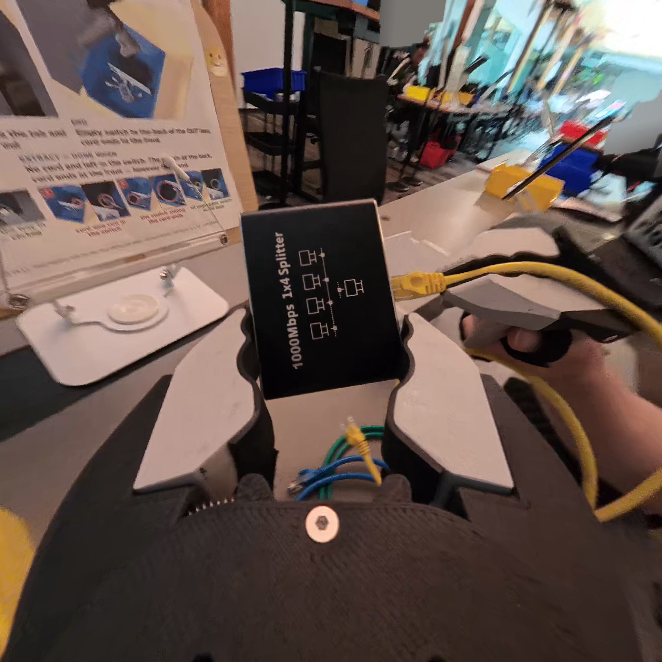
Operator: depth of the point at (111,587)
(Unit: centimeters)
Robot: Its depth is about 4.3 cm.
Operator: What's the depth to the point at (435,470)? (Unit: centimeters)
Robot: The camera is 6.3 cm from the point at (435,470).
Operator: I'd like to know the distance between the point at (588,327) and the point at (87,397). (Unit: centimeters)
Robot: That's roughly 45.1 cm.
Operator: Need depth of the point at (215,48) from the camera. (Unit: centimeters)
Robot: 29.4 cm from the camera.
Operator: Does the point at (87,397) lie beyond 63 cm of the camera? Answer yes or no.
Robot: no
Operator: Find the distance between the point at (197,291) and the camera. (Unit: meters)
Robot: About 0.464 m from the camera.
